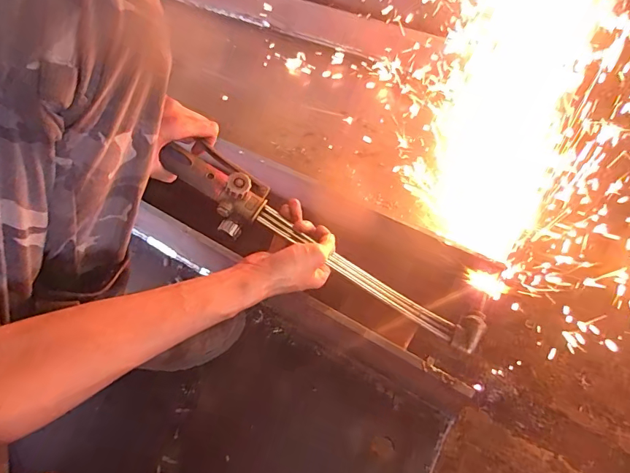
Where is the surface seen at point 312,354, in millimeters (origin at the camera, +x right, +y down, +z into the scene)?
(-2, 153, 531)

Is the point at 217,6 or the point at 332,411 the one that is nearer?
the point at 332,411

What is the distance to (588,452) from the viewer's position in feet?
2.834

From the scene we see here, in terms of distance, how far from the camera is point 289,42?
1.046 meters

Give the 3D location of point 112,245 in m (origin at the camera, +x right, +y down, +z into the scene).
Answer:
(-0.196, 0.008, 0.406)

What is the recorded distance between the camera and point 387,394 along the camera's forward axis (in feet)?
1.616

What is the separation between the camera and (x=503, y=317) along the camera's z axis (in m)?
1.056

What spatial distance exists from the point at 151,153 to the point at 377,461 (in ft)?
1.291

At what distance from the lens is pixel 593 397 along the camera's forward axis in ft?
3.040

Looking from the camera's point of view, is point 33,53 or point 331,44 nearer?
point 33,53

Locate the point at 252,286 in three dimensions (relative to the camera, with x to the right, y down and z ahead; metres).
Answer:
(-0.061, 0.049, 0.404)

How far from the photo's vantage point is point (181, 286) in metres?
0.382

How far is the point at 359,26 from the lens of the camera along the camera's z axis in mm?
954

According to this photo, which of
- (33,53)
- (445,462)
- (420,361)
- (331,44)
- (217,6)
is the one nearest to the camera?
(33,53)

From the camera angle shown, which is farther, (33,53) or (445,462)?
(445,462)

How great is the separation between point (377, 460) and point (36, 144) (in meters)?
0.437

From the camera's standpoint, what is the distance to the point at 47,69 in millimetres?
254

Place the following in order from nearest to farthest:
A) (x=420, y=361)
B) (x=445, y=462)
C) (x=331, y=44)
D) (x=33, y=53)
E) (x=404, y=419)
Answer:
(x=33, y=53) < (x=420, y=361) < (x=404, y=419) < (x=445, y=462) < (x=331, y=44)

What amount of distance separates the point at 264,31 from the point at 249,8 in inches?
2.72

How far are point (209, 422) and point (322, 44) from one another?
89.8cm

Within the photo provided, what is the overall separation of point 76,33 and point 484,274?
49.2 cm

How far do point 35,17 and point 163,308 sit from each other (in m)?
0.222

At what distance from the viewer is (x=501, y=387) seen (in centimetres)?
96.4
